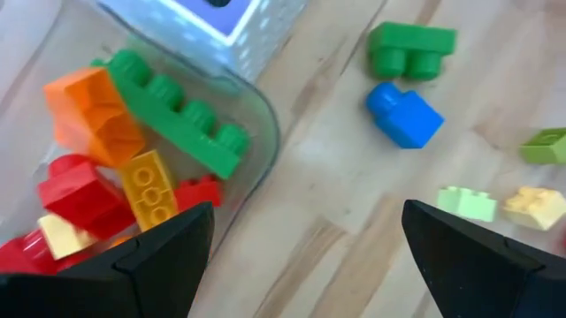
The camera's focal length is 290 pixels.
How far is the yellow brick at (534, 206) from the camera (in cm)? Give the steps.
True span ~ 3.5 cm
Endpoints: (531, 227), (538, 188)
Span in pixels = sqrt((538 - 531)**2 + (227 - 188)**2) = 40 px
Depth = focal length * true span / span in pixels = 290 * 3.5 / 40 = 25.4 cm
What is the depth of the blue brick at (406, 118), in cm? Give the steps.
True span ~ 6.1 cm
Endpoints: (374, 88), (429, 139)
Span in pixels = sqrt((429 - 374)**2 + (139 - 88)**2) = 75 px
Depth = focal length * true span / span in pixels = 290 * 6.1 / 75 = 23.6 cm
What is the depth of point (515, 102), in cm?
27.1
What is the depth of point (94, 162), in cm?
19.9
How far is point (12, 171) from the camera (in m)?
0.23
